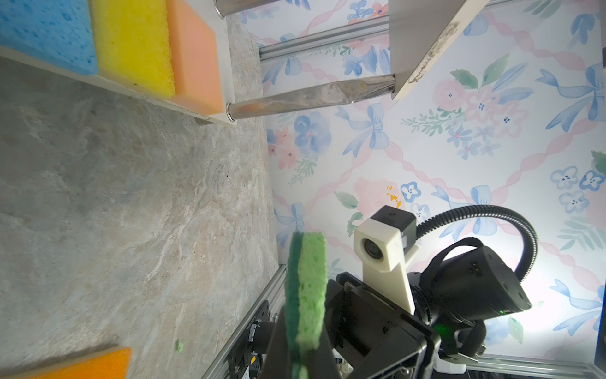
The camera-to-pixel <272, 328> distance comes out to 50.1 cm.
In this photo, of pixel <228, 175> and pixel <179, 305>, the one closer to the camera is pixel <179, 305>.
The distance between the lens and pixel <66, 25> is 14.4 cm.
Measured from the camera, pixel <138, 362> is 25.5 cm away.
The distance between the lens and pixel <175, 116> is 33.4 cm.
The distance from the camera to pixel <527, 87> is 60.0 cm.
